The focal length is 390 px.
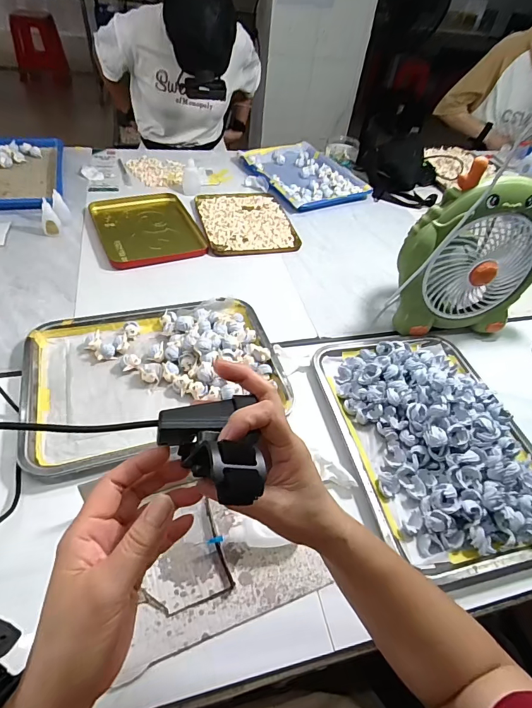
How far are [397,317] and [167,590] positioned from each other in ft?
1.714

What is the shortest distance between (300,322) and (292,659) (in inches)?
18.66

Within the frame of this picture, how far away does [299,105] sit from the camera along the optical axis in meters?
2.071

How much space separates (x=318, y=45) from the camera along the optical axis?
1.944 metres

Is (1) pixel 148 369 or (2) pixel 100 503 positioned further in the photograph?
(1) pixel 148 369

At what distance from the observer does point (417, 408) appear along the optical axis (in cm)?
50.6

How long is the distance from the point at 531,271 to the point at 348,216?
0.470 metres

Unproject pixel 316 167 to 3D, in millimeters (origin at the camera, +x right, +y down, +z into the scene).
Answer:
(141, -524, 1091)

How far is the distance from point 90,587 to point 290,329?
0.519 meters

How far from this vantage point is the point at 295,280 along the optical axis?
76.3 cm

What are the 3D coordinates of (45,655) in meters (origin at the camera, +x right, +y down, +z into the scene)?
(-0.111, 0.152, 0.196)

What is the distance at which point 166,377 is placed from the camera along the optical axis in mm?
555

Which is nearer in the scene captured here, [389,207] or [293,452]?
[293,452]

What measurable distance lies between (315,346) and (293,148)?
786 mm

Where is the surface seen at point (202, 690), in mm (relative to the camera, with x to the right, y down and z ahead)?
(-57, 302, 349)

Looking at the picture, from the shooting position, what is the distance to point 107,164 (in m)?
1.026

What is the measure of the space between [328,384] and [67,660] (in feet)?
1.438

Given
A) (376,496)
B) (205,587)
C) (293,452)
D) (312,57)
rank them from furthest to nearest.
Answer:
(312,57) → (376,496) → (205,587) → (293,452)

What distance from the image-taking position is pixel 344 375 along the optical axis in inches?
23.47

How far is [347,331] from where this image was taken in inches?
26.56

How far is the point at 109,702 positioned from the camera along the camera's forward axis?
1.076 feet

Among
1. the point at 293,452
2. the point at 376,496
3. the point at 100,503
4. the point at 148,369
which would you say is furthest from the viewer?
the point at 148,369

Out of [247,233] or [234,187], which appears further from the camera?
[234,187]
